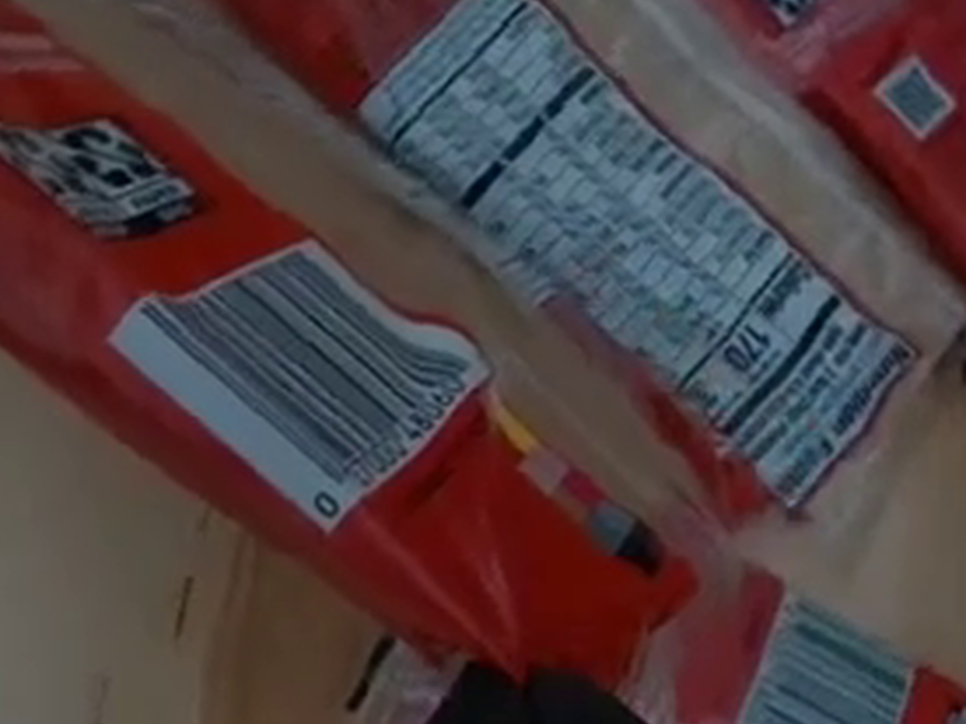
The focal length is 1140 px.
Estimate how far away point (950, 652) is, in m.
0.215
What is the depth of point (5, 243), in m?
0.105
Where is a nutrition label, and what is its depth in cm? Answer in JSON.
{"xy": [614, 218], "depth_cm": 20.0}
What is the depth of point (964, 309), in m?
0.216
